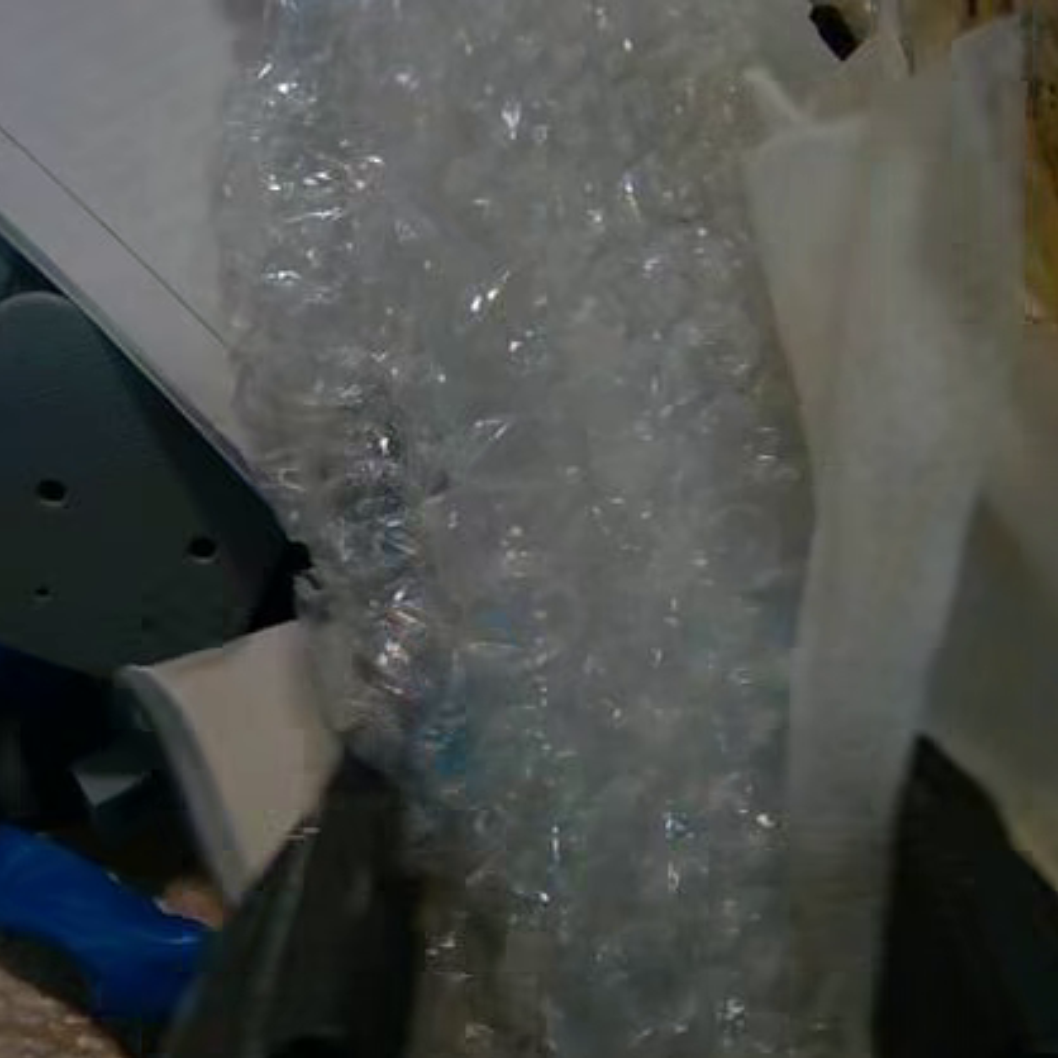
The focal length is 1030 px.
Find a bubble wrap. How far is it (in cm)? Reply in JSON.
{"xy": [515, 398], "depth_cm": 9.1}
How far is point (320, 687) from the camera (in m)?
0.104
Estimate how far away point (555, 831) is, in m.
0.086
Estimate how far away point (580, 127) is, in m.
0.109
